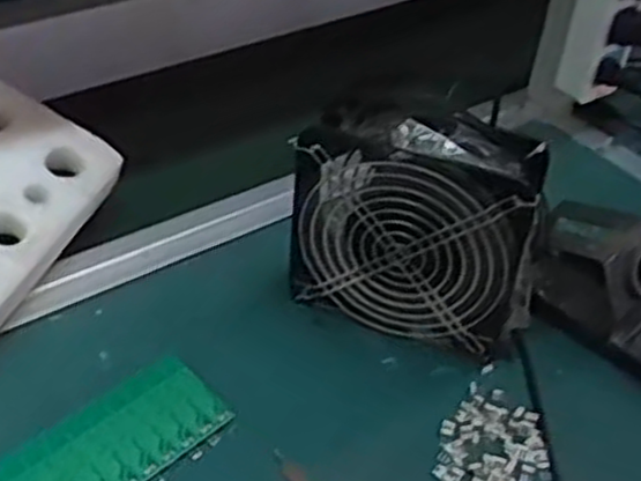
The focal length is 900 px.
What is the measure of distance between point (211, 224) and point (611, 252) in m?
0.297

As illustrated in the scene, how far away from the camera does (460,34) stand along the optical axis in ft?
3.379

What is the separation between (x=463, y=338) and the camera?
606mm

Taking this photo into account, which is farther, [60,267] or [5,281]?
[60,267]

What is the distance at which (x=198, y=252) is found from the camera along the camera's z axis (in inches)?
26.57

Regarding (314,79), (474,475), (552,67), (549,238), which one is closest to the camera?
(474,475)

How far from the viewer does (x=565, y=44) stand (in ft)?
2.556

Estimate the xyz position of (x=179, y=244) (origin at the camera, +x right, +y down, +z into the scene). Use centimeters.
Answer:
(-10.6, 0.3, 68.0)

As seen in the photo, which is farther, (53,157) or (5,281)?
(53,157)

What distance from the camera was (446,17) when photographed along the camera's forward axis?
39.80 inches

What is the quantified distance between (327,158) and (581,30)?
12.95 inches

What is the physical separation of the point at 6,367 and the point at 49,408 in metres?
0.045

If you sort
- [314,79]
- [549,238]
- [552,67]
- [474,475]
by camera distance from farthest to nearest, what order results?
[314,79], [552,67], [549,238], [474,475]

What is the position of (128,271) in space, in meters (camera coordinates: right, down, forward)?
(-0.139, 0.022, 0.656)

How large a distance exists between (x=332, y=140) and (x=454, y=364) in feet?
0.587

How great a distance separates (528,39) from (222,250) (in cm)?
53.5

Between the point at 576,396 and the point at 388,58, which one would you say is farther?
the point at 388,58

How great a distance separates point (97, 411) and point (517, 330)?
10.95 inches

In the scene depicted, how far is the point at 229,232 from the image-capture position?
69.3cm

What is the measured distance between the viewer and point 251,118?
1.043 meters

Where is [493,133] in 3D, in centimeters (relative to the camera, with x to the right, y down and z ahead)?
(10.8, -6.6, 55.4)

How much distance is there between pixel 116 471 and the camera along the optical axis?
51.6cm

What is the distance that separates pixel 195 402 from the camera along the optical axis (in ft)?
1.821
